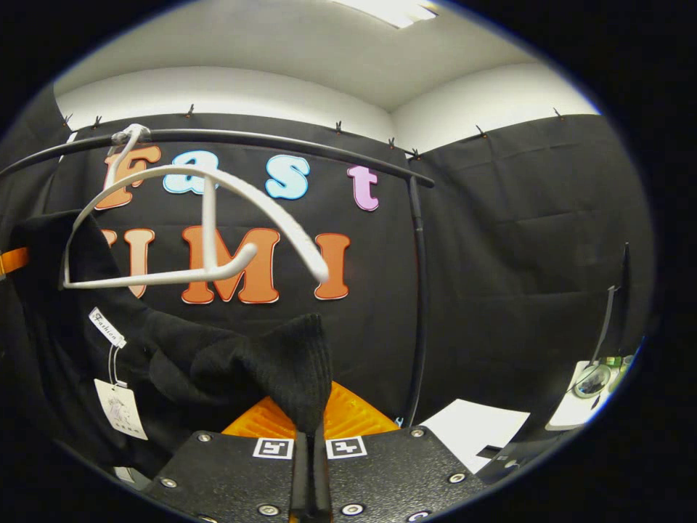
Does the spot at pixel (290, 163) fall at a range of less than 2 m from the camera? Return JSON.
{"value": true}
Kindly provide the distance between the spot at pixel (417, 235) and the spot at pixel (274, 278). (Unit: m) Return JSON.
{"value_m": 0.688}
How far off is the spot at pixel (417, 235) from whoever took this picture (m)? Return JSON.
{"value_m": 0.374}
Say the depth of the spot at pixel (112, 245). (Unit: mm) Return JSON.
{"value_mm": 544}
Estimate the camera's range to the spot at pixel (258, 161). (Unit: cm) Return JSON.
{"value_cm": 93.8}
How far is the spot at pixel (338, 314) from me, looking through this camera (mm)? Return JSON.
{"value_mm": 1057}
